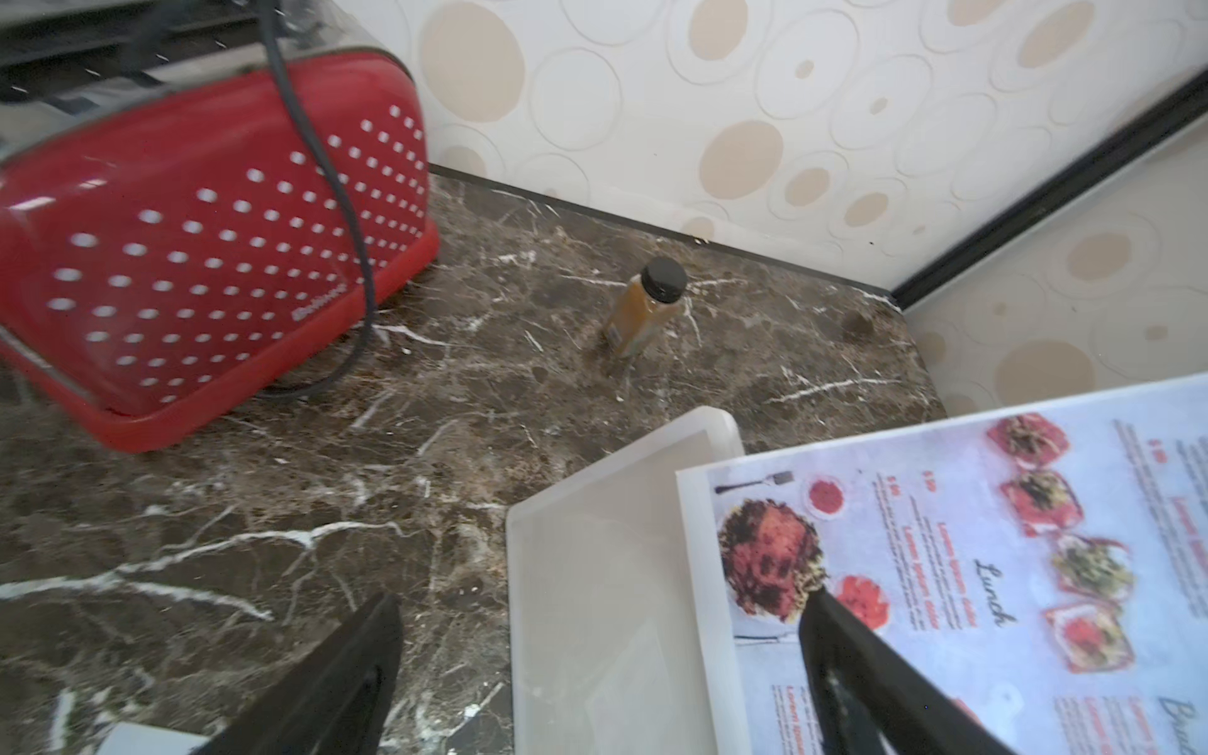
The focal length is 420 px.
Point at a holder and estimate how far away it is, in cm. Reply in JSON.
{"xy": [622, 470], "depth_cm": 24.1}
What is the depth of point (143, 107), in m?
0.181
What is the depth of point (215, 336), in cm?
25.8
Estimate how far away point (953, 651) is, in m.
0.130
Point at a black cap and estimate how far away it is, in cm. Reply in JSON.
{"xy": [665, 280], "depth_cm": 38.1}
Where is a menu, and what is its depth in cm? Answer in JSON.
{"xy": [980, 556], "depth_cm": 13.1}
